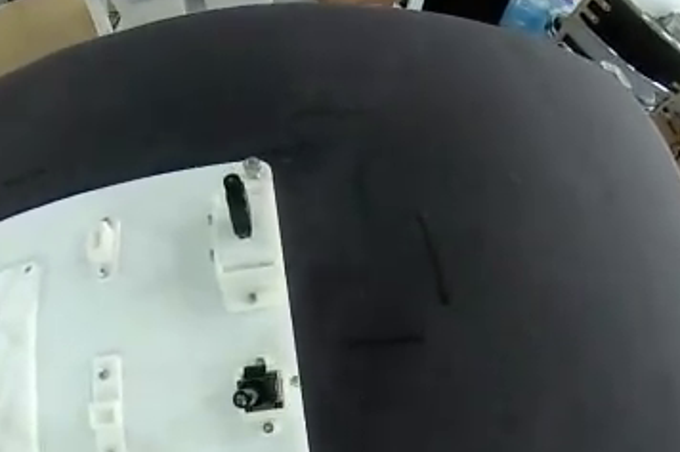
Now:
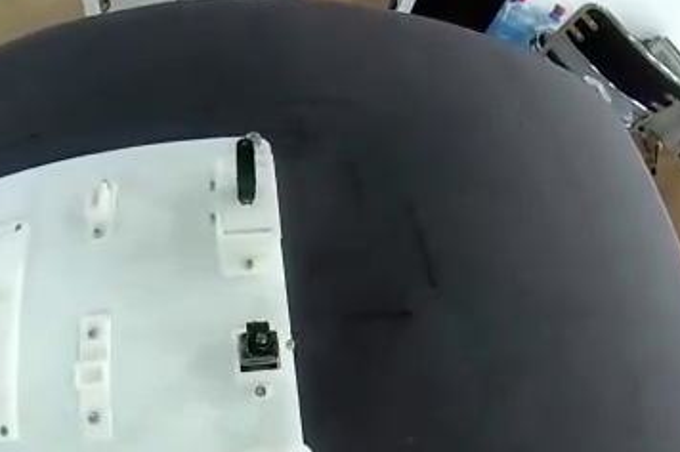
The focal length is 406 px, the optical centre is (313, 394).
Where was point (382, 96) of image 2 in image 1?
[388, 102]
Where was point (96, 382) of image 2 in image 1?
[109, 422]
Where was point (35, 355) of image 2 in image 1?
[52, 395]
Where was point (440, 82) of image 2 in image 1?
[448, 82]
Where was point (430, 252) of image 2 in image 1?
[443, 269]
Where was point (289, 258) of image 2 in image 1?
[295, 284]
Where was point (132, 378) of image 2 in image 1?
[144, 416]
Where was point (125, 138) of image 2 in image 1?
[126, 170]
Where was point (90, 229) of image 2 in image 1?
[96, 270]
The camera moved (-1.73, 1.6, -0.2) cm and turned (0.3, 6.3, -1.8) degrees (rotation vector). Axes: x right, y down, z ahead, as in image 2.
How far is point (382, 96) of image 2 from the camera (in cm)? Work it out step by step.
Same point in image 1: (388, 102)
Lens distortion: too large to triangulate
Depth ≈ 23.3 cm
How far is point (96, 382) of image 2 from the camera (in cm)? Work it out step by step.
Same point in image 1: (109, 422)
Lens distortion: too large to triangulate
Depth ≈ 16.6 cm
